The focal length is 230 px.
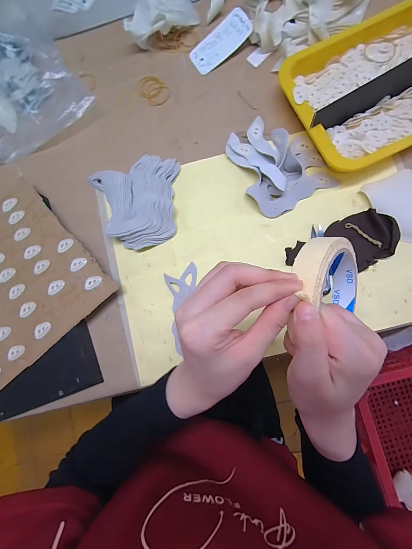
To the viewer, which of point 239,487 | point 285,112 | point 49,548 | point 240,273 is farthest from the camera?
point 285,112

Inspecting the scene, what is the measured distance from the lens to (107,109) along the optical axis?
1.302 feet

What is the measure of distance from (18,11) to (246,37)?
40.7cm

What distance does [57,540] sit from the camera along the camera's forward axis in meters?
0.20

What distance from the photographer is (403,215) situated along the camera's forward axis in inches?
12.92

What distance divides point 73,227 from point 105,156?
0.13 metres

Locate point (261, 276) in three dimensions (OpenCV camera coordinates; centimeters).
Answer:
(4.0, 0.1, 16.6)

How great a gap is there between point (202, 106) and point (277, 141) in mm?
141

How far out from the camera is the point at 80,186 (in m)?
0.39

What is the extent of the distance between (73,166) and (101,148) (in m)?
0.06

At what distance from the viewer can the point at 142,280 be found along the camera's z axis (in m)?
0.36

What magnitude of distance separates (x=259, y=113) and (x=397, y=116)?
0.20 metres

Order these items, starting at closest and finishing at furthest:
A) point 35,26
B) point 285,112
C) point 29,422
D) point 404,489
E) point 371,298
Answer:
point 371,298
point 285,112
point 35,26
point 404,489
point 29,422

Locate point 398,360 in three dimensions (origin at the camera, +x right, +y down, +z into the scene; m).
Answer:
(0.504, 0.224, 0.614)

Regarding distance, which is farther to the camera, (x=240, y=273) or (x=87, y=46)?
(x=87, y=46)

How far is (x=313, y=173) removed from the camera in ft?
1.16

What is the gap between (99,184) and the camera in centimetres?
37.9

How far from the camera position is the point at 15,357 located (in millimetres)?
329

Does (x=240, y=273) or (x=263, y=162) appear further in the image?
(x=263, y=162)

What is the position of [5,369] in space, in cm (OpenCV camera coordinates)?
(-28.1, 13.3, 32.8)

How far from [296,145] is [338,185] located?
0.09m

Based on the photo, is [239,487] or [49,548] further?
[239,487]

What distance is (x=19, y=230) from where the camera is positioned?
1.165ft
